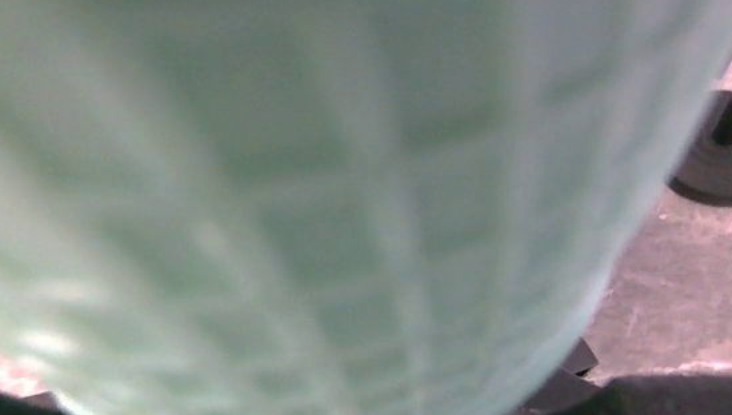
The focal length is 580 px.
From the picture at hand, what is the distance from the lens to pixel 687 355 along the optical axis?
0.43 m

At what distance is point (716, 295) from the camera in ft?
1.45

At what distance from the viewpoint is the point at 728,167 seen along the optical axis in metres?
0.47

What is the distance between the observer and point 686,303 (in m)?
0.45

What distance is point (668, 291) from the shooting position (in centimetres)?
45.4

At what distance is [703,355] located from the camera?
428 mm
